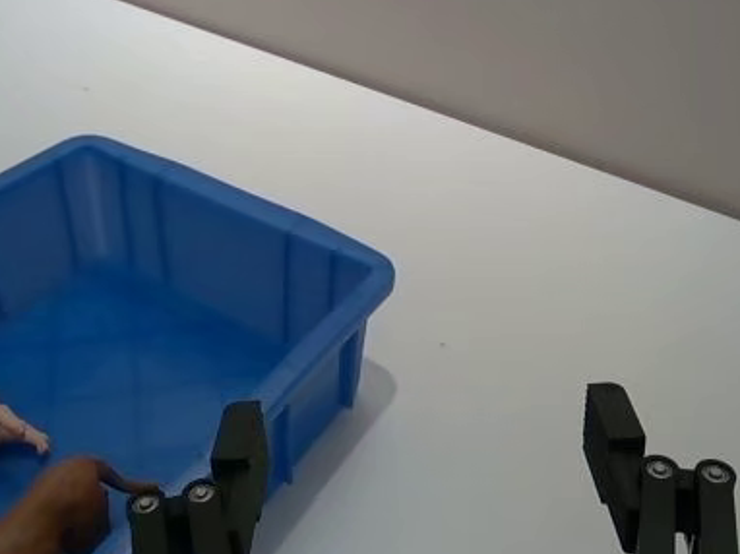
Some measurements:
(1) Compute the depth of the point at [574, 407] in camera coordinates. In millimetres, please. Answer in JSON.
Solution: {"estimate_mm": 360}
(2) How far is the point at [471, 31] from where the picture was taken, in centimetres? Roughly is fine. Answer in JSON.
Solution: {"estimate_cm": 53}
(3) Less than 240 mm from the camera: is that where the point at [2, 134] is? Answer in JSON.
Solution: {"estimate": false}
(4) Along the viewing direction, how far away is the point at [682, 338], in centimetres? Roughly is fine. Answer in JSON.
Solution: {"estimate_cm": 40}
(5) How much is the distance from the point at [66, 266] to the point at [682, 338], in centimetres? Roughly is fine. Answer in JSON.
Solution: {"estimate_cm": 32}
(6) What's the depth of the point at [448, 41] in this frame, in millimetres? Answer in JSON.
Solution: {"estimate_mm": 545}
